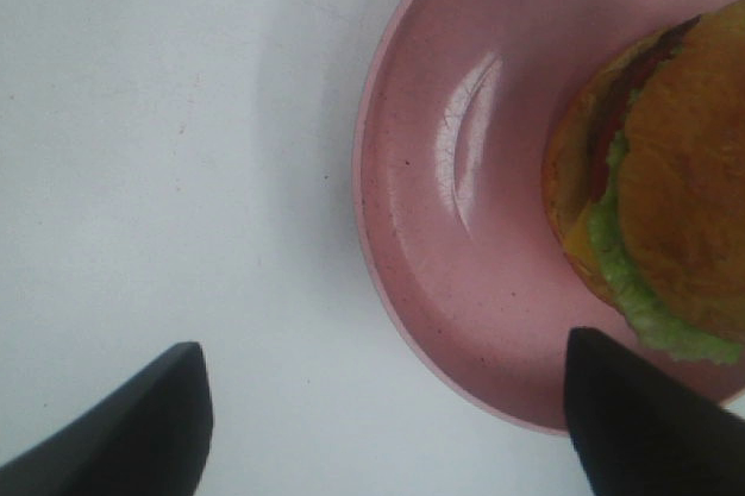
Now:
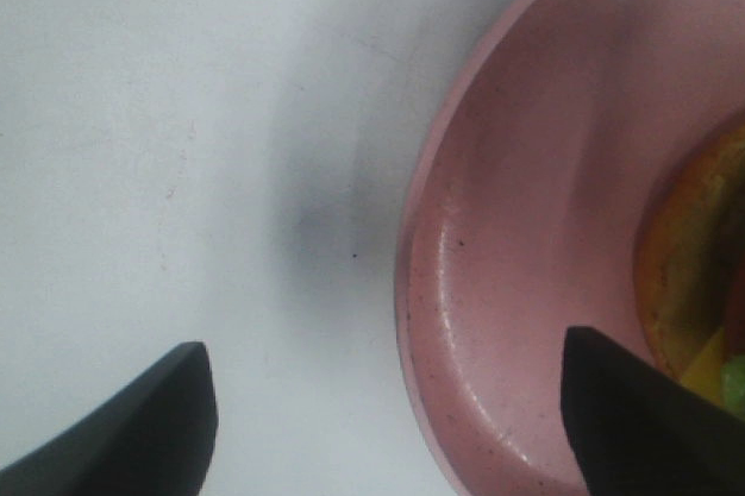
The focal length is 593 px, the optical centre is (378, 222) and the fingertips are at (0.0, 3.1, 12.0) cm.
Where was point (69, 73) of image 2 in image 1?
[104, 38]
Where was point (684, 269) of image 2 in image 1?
[571, 166]
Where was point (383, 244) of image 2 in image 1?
[346, 166]
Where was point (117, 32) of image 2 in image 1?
[139, 6]
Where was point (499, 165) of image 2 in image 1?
[430, 99]
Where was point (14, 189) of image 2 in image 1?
[64, 128]
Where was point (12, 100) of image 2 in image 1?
[62, 60]
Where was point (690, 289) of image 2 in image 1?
[576, 181]
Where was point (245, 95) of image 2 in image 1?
[237, 52]
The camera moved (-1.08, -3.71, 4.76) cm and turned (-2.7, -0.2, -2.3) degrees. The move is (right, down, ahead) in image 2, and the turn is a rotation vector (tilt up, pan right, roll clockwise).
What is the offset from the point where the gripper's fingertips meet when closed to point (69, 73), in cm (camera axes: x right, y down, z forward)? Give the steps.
In image 1: (104, 38)
Lens distortion: small
Corrected for the turn = (104, 38) rotated by (2.7, 0.2, 2.3) degrees = (110, -4)
Disparity in y = -4 - 73 = -77 px
Pixels from centre = -4 - 222 = -226 px
Depth = (focal length × move down - pixels from centre × move ahead) / disparity = (593 × (-3.71) - (-226) × 4.76) / (-77) = (-2200.03 - (-1075.76)) / (-77) = -1124.27 / (-77) = 14.6 cm
Right of the camera ≈ -7.5 cm
Down from the camera ≈ -3.6 cm
Offset = (right, down, depth) - fingertips = (-7.5, -3.6, 14.6) - (0.0, 3.1, 12.0) = (-7.5, -6.7, 2.6) cm
Would the fingertips close on that exact spot? no
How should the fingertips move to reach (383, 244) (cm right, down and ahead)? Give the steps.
In image 1: (346, 166)
Lens distortion: small
Corrected for the turn = (346, 166) rotated by (2.7, 0.2, 2.3) degrees = (351, 136)
Disparity in y = 136 - 244 = -108 px
Pixels from centre = 136 - 222 = -86 px
Depth = (focal length × move down - pixels from centre × move ahead) / disparity = (593 × (-3.71) - (-86) × 4.76) / (-108) = (-2200.03 - (-409.36)) / (-108) = -1790.67 / (-108) = 16.6 cm
Right of the camera = (x - centre x) × depth / focal length = (383 - 378) × 16.6 / 593 = 0.1 cm
Down from the camera = (y - centre y) × depth / focal length = (244 - 222) × 16.6 / 593 = 0.6 cm
Offset = (right, down, depth) - fingertips = (0.1, 0.6, 16.6) - (0.0, 3.1, 12.0) = (0.1, -2.5, 4.6) cm
Would the fingertips close on that exact spot? no
